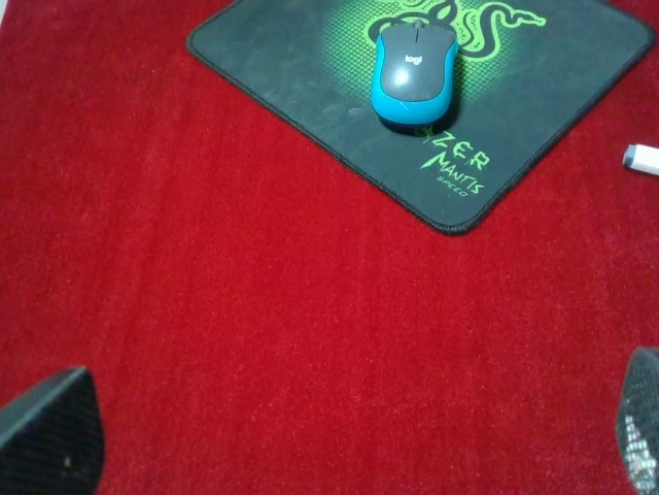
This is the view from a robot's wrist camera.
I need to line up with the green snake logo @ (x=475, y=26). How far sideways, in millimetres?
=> right 107 mm
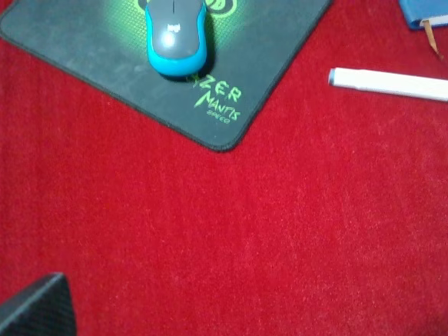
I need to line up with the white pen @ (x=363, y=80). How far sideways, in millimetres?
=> right 108 mm
